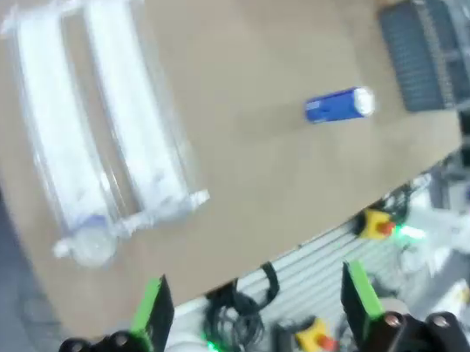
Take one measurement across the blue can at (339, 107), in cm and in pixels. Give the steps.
Real span ≈ 4.8 cm
Edge pixels: (338, 92), (341, 120)
Span in pixels = sqrt((341 - 338)^2 + (120 - 92)^2) = 28 px
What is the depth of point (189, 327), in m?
0.633
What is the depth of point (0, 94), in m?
0.343
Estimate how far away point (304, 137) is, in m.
0.589
